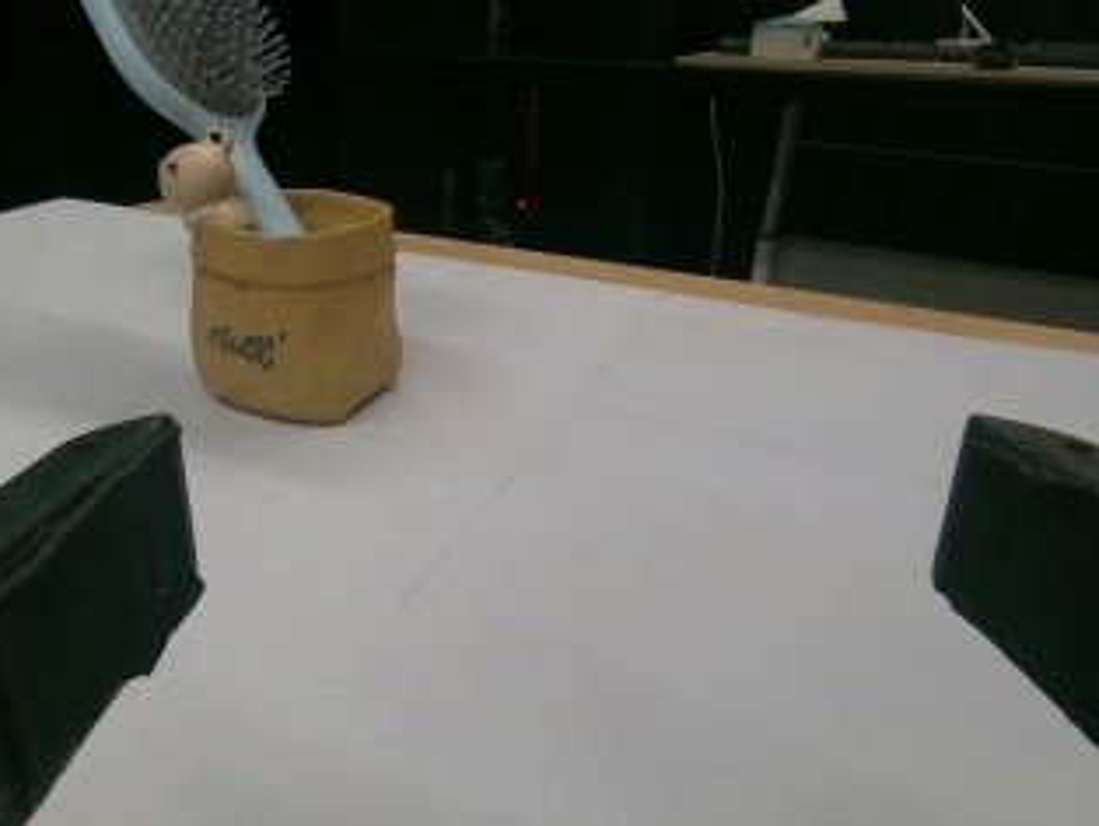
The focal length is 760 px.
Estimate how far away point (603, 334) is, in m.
0.38
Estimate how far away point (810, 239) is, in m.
1.62
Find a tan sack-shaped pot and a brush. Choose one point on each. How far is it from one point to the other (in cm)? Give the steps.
Tan sack-shaped pot: at (295, 341), depth ≈ 28.1 cm
Brush: at (197, 54), depth ≈ 29.3 cm
Gap across the image ≈ 12.0 cm
Depth gap = 29.3 - 28.1 = 1.2 cm
Total distance = sqrt(gap across the image^2 + depth gap^2) = sqrt(12.0^2 + 1.2^2) = 12.1 cm
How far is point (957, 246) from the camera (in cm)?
149.6
